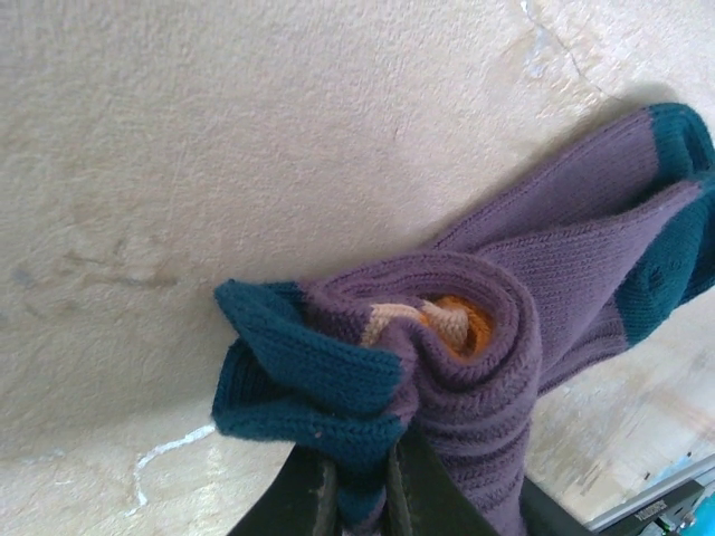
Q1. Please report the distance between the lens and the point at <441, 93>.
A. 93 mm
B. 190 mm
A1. A

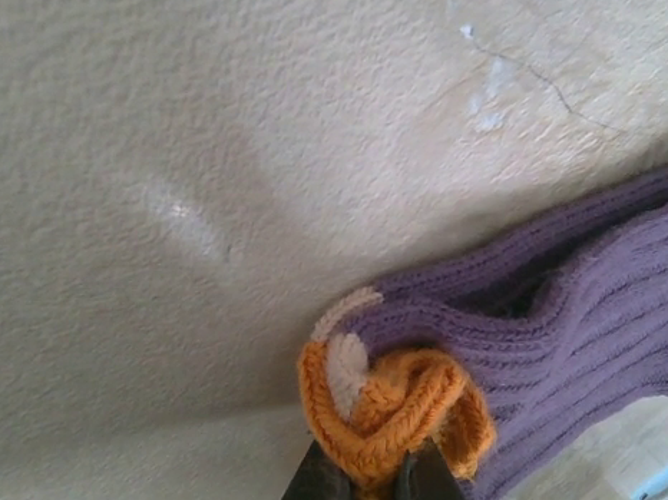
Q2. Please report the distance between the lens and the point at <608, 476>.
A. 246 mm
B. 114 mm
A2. A

